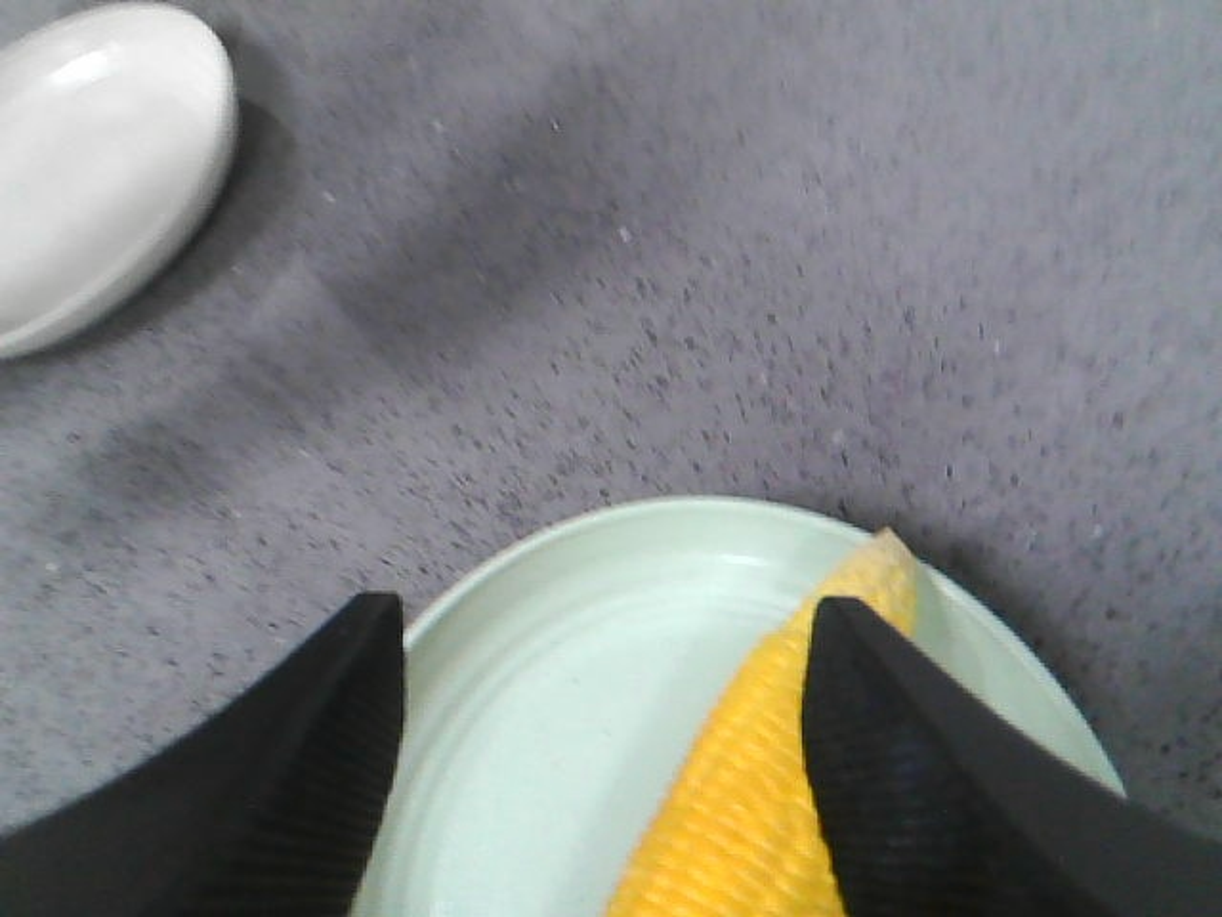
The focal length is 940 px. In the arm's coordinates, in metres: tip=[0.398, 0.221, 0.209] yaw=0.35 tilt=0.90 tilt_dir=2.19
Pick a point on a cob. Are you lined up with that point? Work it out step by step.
Cob: pixel (732, 845)
Going straight down, the gripper lands at: (743, 775)
Error right in the image: about -0.003 m
Error up in the image: about -0.014 m
Image right, in the arm's axes = (cos(yaw), sin(yaw)) = (cos(0.35), sin(0.35)) = (0.939, 0.343)
Image up, in the arm's axes = (-sin(yaw), cos(yaw)) = (-0.343, 0.939)
Move = error right * image right + error up * image up = -0.003 * (0.939, 0.343) + (-0.014) * (-0.343, 0.939) = (0.002, -0.014) m
New position = tip + move = (0.398, 0.221) + (0.002, -0.014) = (0.400, 0.207) m
Distance to move = sqrt(0.002^2 + (-0.014)^2) = 0.014 m
Lined up (within 0.02 m)? 0.014 < 0.02, so yes
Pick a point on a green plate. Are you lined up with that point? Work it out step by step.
Green plate: pixel (569, 667)
Going straight down, the gripper lands at: (743, 775)
Error right in the image: about -0.052 m
Error up in the image: about 0.034 m
Image right, in the arm's axes = (cos(yaw), sin(yaw)) = (cos(0.35), sin(0.35)) = (0.939, 0.343)
Image up, in the arm's axes = (-sin(yaw), cos(yaw)) = (-0.343, 0.939)
Move = error right * image right + error up * image up = -0.052 * (0.939, 0.343) + 0.034 * (-0.343, 0.939) = (-0.060, 0.014) m
New position = tip + move = (0.398, 0.221) + (-0.060, 0.014) = (0.338, 0.235) m
Distance to move = sqrt((-0.060)^2 + 0.014^2) = 0.062 m
Lined up (within 0.02 m)? 0.062 >= 0.02, so no
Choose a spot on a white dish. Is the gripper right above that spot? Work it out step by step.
White dish: pixel (117, 94)
Going straight down, the gripper lands at: (743, 775)
Error right in the image: about -0.287 m
Error up in the image: about 0.321 m
Image right, in the arm's axes = (cos(yaw), sin(yaw)) = (cos(0.35), sin(0.35)) = (0.939, 0.343)
Image up, in the arm's axes = (-sin(yaw), cos(yaw)) = (-0.343, 0.939)
Move = error right * image right + error up * image up = -0.287 * (0.939, 0.343) + 0.321 * (-0.343, 0.939) = (-0.380, 0.203) m
New position = tip + move = (0.398, 0.221) + (-0.380, 0.203) = (0.018, 0.424) m
Distance to move = sqrt((-0.380)^2 + 0.203^2) = 0.431 m
Lined up (within 0.02 m)? 0.431 >= 0.02, so no
